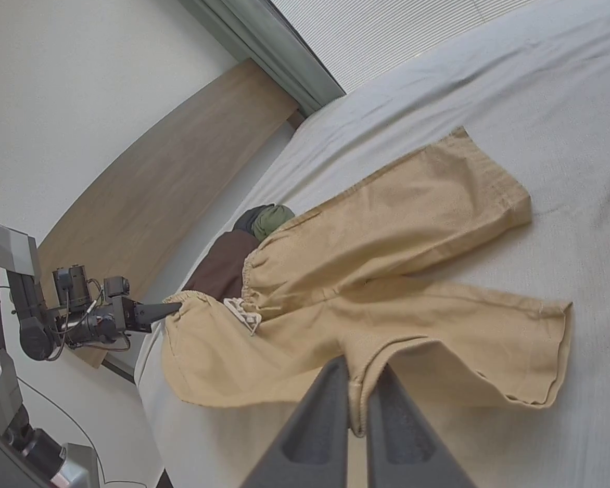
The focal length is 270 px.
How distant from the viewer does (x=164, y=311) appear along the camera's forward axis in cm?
42.3

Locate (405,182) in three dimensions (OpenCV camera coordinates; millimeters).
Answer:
(148, -91, 377)

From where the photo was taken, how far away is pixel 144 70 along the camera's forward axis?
3.356 feet

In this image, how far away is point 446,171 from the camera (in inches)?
12.75

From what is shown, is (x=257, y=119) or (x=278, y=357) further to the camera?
(x=257, y=119)

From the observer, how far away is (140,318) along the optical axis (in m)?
0.419

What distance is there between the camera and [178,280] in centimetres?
102.6

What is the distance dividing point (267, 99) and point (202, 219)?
712 mm

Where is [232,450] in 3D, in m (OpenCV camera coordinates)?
(-0.100, 0.260, 0.299)

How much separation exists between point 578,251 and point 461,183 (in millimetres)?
166

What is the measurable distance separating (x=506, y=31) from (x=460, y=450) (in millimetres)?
905

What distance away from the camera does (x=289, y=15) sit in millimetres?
1096

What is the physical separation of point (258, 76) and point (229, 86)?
7.67 inches

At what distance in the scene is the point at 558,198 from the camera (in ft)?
0.592

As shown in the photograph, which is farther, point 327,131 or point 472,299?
point 327,131

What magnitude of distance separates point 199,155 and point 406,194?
0.997 meters

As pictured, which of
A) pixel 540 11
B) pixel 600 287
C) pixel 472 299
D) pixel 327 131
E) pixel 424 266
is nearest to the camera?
pixel 600 287

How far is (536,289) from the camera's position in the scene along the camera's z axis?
0.163 metres

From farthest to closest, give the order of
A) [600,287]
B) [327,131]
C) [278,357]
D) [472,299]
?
[327,131], [278,357], [472,299], [600,287]

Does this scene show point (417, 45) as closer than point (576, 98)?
No

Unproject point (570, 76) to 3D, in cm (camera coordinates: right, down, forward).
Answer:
(38.2, -24.3, 22.7)

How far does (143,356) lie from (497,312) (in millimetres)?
971

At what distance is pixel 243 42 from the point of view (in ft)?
3.864
